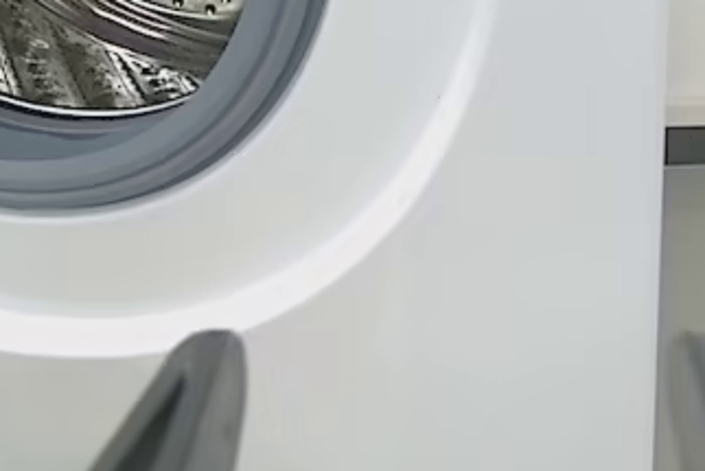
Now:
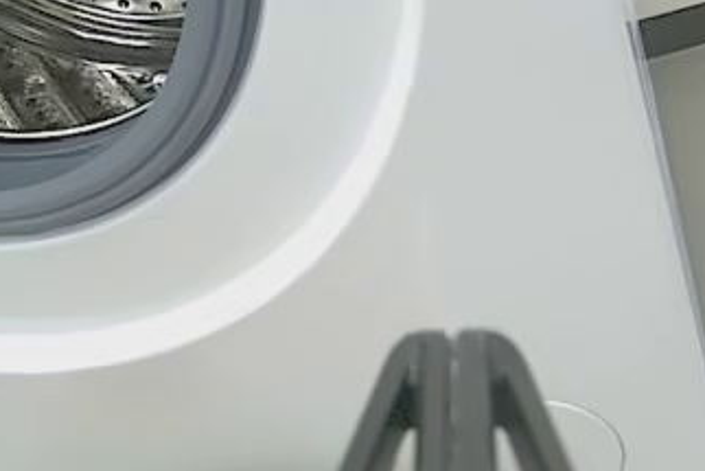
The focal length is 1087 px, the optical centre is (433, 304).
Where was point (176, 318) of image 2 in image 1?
[142, 324]
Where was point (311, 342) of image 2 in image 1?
[274, 379]
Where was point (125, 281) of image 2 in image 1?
[100, 276]
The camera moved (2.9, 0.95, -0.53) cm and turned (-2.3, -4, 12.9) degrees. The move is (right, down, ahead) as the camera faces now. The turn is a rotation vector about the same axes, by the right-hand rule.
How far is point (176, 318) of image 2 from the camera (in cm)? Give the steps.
Match in image 1: (142, 324)
Lens distortion: small
Corrected for the turn = (142, 324) rotated by (2.3, 4, -12.9) degrees = (228, 336)
Parallax in x = 228 - 176 = 52 px
Pixels from centre = 228 - 433 = -205 px
Depth = (focal length * move right - pixels from centre * move ahead) / parallax = (1087 * 2.9 - (-205) * (-0.53)) / 52 = (3152.3 - 108.65) / 52 = 3043.65 / 52 = 58.5 cm
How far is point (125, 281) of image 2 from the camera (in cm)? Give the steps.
Match in image 1: (100, 276)
Lens distortion: small
Corrected for the turn = (100, 276) rotated by (2.3, 4, -12.9) degrees = (178, 299)
Parallax in x = 178 - 125 = 53 px
Pixels from centre = 178 - 433 = -255 px
Depth = (focal length * move right - pixels from centre * move ahead) / parallax = (1087 * 2.9 - (-255) * (-0.53)) / 53 = (3152.3 - 135.15) / 53 = 3017.15 / 53 = 56.9 cm
